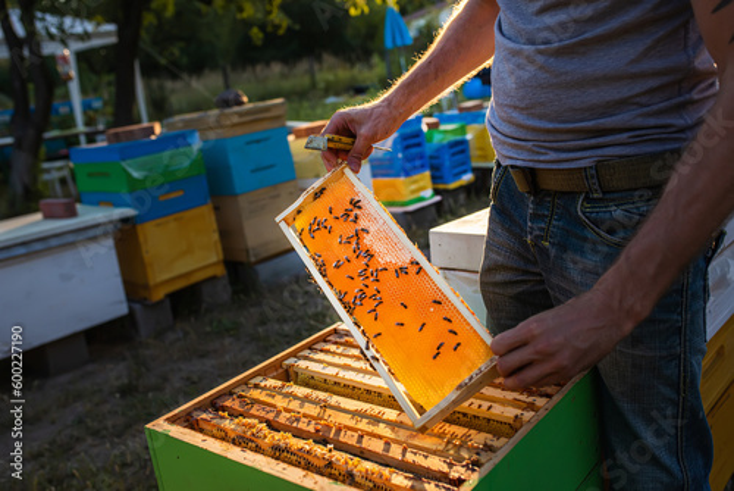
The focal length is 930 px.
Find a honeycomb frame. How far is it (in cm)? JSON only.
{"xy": [358, 332], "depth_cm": 138.7}
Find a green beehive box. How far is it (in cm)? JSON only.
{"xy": [137, 163], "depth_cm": 355.0}
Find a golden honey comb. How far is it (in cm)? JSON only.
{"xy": [388, 288], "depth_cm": 145.7}
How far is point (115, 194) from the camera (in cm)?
360.4
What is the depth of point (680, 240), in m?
1.204
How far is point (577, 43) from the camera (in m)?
1.341
